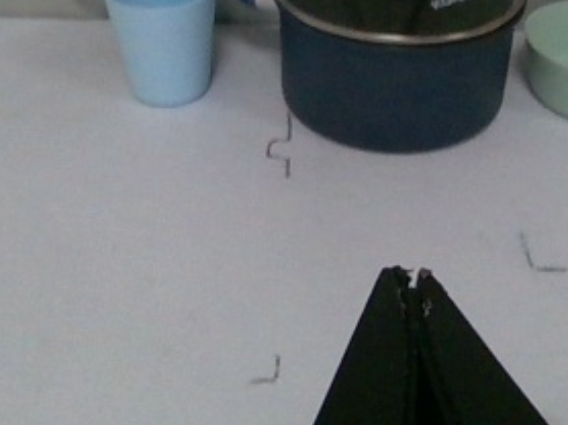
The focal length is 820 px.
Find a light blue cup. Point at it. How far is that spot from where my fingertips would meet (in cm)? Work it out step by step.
Where the fingertips would meet: pixel (387, 275), depth ≈ 10.2 cm
Light blue cup: pixel (174, 15), depth ≈ 52.9 cm
Forward = object depth - fingertip depth = 52.9 - 10.2 = 42.7 cm
Right of the fingertips ≈ -10.0 cm
Down from the fingertips ≈ -7.9 cm
Distance = √(forward² + right² + down²) = √(42.7² + (-10.0)² + (-7.9)²) = 44.6 cm
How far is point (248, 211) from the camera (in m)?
0.496
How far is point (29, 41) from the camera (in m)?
0.667
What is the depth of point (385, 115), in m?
0.518
